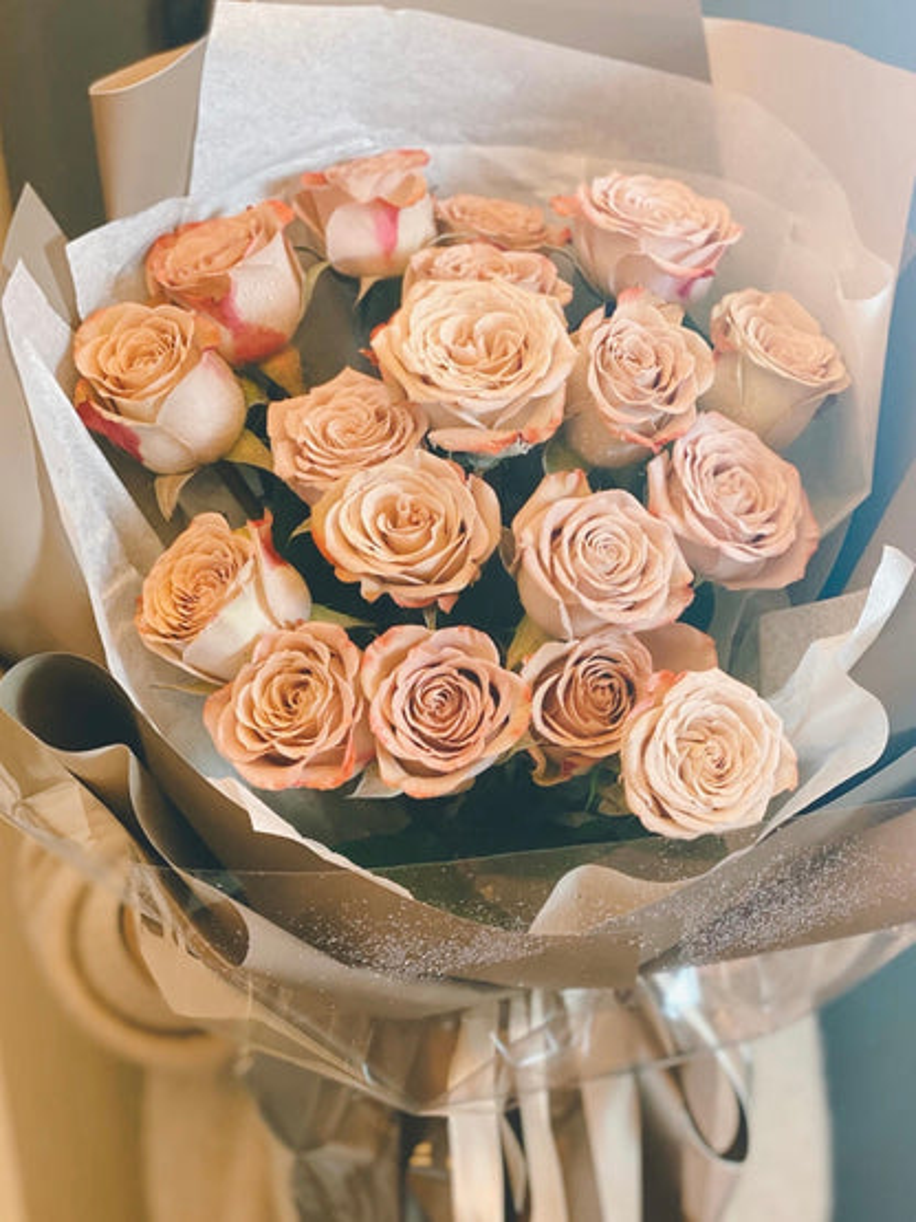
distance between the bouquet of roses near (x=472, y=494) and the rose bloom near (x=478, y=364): 4.7cm
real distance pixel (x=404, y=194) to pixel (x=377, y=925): 28.4cm
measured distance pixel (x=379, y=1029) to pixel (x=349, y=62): 40.0cm
